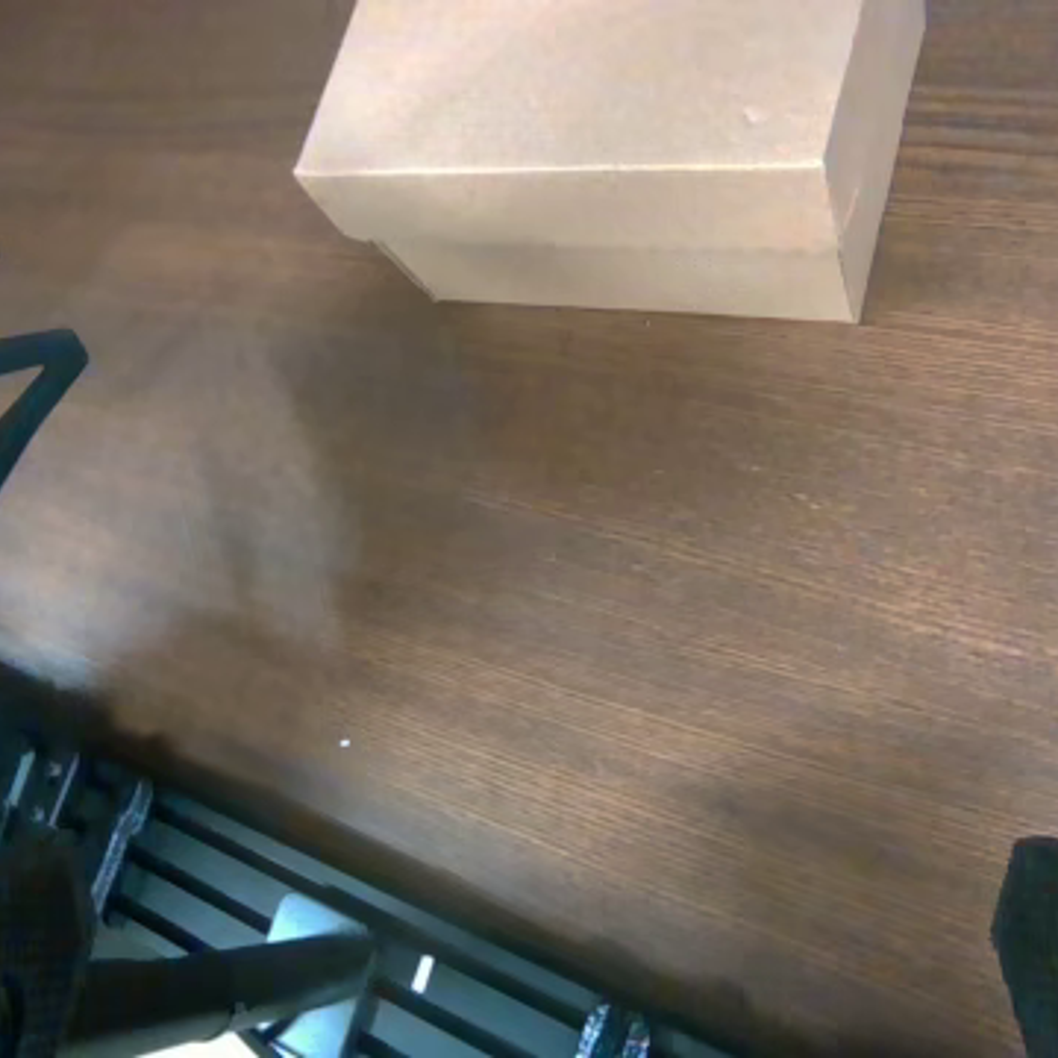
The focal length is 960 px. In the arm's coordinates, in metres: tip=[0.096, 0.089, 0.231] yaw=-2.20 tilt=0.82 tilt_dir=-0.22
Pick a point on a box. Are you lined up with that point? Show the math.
Box: at (586, 151)
Spot straight below the gripper: (841, 847)
Gap right in the picture ~ -0.049 m
Gap up in the picture ~ 0.210 m
Picture right, in the arm's axes = (cos(yaw), sin(yaw)) = (cos(-2.20), sin(-2.20)) = (-0.589, -0.808)
Picture up, in the arm's axes = (-sin(yaw), cos(yaw)) = (0.808, -0.589)
Move = gap right * picture right + gap up * picture up = -0.049 * (-0.589, -0.808) + 0.210 * (0.808, -0.589) = (0.199, -0.084) m
New position = tip + move = (0.096, 0.089) + (0.199, -0.084) = (0.295, 0.005) m
Length of the move = sqrt(0.199**2 + (-0.084)**2) = 0.216 m
Lined up (within 0.02 m)? 0.216 >= 0.02, so no
